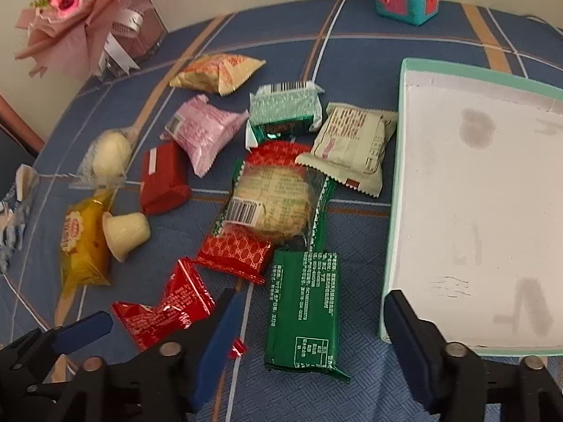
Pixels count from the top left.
**Question:** So how far away from us is the tray in this picture?
**Answer:** 0.165m

**Question:** Please work out how wide the green packet is.
**Answer:** 0.040m

**Question:** The green packet is how far from the camera?
**Answer:** 0.153m

